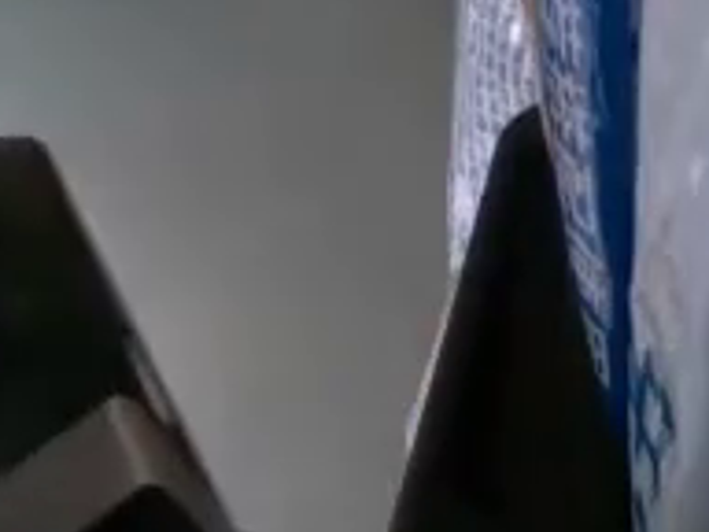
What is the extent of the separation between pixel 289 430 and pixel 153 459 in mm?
1185

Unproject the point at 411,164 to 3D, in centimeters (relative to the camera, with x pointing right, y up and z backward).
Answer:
(8.8, 14.8, -174.4)

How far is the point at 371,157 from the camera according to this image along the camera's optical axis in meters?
1.80

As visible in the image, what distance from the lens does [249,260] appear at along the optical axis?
6.172 ft

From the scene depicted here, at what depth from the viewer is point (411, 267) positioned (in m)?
1.67

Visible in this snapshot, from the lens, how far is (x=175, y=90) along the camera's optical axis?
2161 mm

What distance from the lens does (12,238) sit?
2.072 ft

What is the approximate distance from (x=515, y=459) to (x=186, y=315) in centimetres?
186.0

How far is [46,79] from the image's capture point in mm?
2442

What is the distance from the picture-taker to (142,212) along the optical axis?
208.9 cm

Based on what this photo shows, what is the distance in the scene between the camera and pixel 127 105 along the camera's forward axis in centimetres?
224.1

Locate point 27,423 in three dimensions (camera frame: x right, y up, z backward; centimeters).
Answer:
(-14.3, -6.9, -56.4)

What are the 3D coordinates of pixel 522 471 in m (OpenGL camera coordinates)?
(0.012, -0.014, -0.084)

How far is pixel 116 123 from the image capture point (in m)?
2.23
